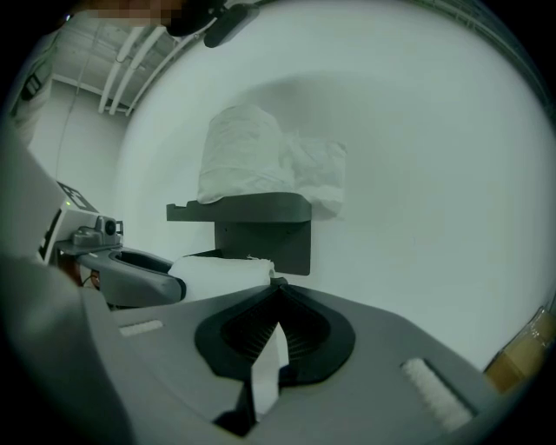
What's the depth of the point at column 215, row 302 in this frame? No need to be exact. About 70 mm.
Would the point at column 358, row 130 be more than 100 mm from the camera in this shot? yes
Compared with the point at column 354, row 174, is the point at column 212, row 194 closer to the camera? yes
